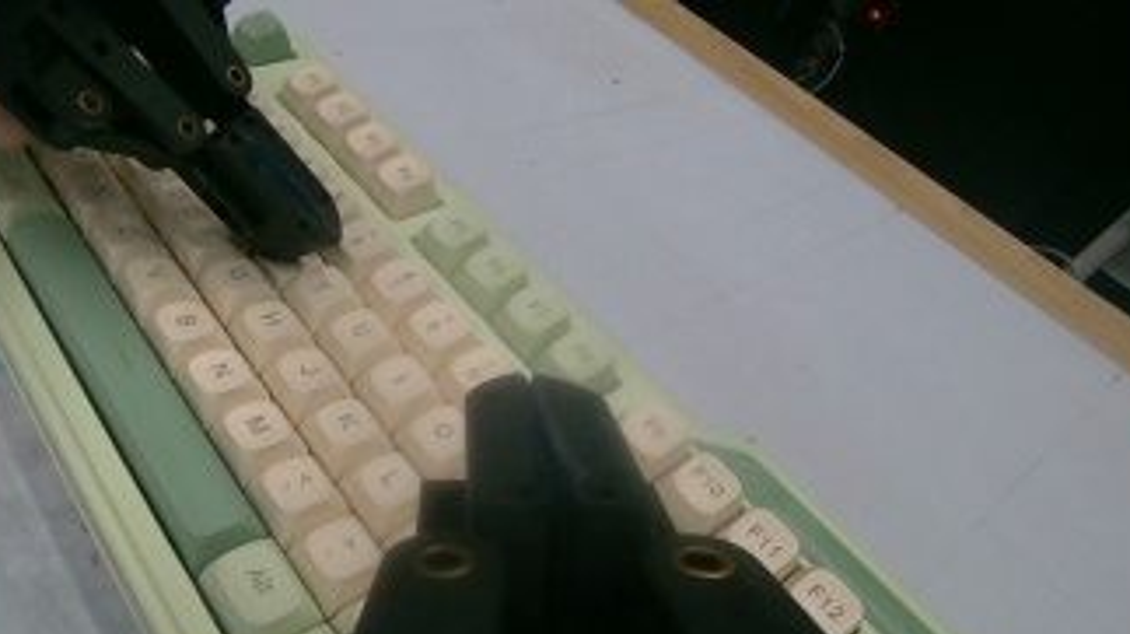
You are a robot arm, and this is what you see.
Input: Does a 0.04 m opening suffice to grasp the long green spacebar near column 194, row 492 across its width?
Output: Yes
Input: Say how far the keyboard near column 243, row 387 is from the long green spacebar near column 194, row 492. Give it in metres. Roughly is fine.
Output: 0.03 m
